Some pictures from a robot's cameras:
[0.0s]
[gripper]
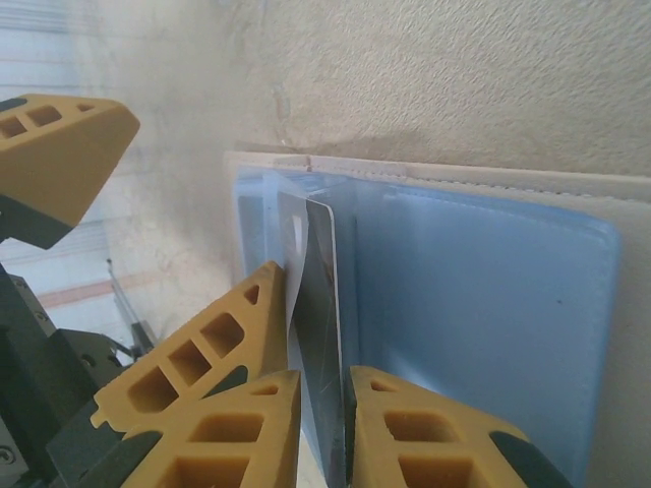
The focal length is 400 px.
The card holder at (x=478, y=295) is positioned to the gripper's right.
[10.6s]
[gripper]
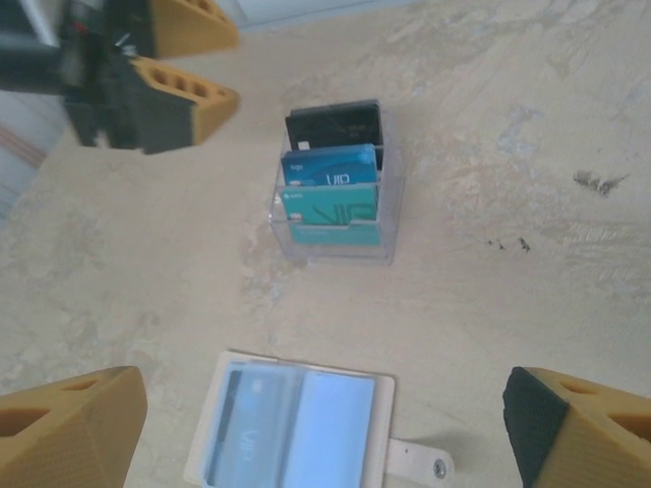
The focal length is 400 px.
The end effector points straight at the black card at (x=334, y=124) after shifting 0.005 m right and 0.005 m up.
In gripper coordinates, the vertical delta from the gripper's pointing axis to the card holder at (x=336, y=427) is 0.183 m down.
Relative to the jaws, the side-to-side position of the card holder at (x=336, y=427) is 0.007 m right.
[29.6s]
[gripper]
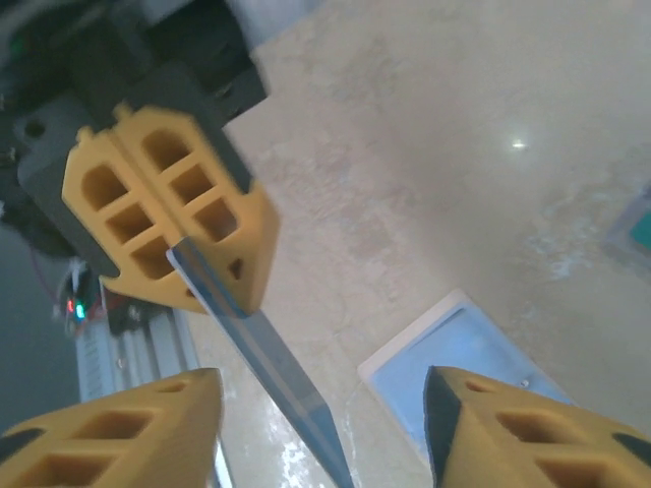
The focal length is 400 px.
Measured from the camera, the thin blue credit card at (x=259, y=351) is 0.112 m away.
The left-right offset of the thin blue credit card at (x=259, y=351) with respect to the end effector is 0.019 m left.
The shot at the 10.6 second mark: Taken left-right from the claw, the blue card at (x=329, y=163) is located 0.001 m right.
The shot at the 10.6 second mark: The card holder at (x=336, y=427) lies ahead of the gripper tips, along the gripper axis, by 0.133 m.
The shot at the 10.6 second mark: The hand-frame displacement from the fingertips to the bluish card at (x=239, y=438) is 0.069 m left, 0.209 m down and 0.142 m forward.
